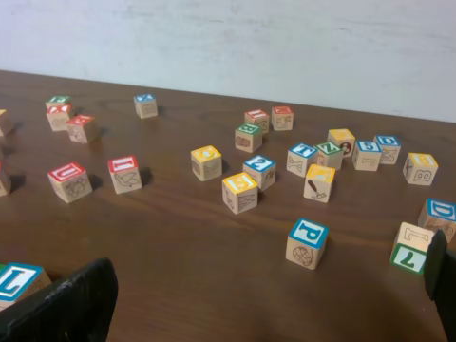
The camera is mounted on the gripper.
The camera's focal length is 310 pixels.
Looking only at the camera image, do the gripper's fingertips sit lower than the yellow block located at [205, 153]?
Yes

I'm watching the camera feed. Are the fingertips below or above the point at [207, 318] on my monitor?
Above

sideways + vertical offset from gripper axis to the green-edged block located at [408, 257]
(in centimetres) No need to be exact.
Right by 13 centimeters, then down by 12 centimeters

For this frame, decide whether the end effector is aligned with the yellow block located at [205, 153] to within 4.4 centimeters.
No

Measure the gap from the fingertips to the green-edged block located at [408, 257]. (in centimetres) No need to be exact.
23 centimeters

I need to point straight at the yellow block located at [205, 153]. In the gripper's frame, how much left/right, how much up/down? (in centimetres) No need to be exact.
Left by 8 centimeters, then down by 7 centimeters

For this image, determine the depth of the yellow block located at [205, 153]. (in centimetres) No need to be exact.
38 centimeters

